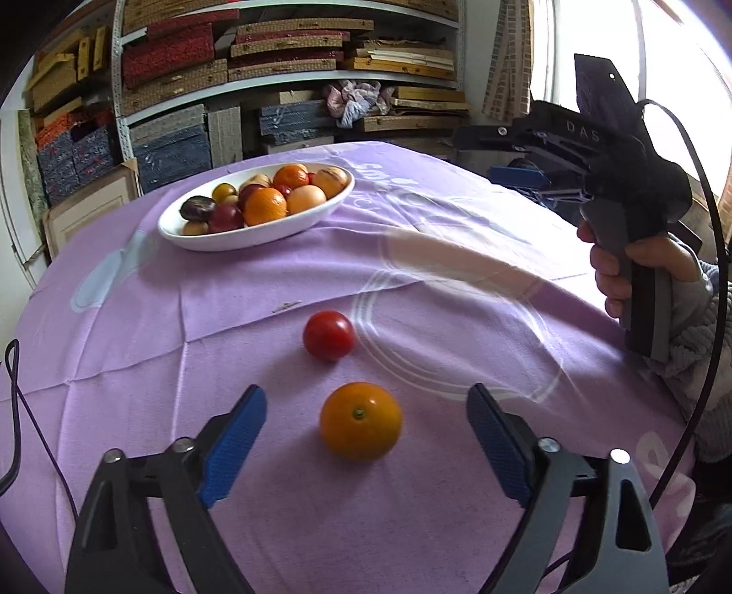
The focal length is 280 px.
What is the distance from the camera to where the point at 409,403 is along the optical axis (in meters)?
0.145

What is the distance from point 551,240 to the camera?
0.981 ft

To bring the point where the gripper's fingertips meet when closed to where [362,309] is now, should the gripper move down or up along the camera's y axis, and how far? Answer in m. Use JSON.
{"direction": "up", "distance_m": 0.036}

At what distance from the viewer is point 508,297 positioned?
0.211 m

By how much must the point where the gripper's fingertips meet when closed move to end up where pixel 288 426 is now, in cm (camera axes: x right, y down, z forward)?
(-4.1, 2.5, 0.3)

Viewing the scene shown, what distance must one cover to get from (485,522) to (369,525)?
5.4 centimetres

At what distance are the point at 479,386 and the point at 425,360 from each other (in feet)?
0.213

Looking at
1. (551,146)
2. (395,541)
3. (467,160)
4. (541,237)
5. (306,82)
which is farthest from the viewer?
(467,160)

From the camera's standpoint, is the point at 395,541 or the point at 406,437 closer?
the point at 395,541

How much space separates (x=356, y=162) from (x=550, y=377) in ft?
1.739

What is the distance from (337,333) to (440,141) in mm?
1754

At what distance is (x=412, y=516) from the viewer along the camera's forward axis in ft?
0.330

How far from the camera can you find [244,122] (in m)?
1.143

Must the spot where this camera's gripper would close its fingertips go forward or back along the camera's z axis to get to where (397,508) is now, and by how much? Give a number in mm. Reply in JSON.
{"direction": "back", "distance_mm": 27}

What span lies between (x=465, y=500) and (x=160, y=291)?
28.7 cm

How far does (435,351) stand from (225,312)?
0.154m

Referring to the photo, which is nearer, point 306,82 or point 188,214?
point 188,214

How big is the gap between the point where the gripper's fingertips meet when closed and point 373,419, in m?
0.022

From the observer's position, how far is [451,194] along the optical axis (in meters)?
0.385

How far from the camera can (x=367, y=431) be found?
0.360 ft

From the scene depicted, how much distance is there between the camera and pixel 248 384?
0.497 ft

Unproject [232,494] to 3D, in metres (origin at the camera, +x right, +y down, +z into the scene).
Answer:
(-0.065, 0.089, 0.103)

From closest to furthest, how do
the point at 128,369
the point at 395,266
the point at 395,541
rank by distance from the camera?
the point at 395,541 < the point at 128,369 < the point at 395,266

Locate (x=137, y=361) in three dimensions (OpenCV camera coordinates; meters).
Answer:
(-0.171, 0.038, 0.156)

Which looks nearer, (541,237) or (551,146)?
(551,146)

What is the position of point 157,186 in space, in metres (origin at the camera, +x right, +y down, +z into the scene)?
(-1.050, -0.624, 1.010)

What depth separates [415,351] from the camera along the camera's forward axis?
17.1 centimetres
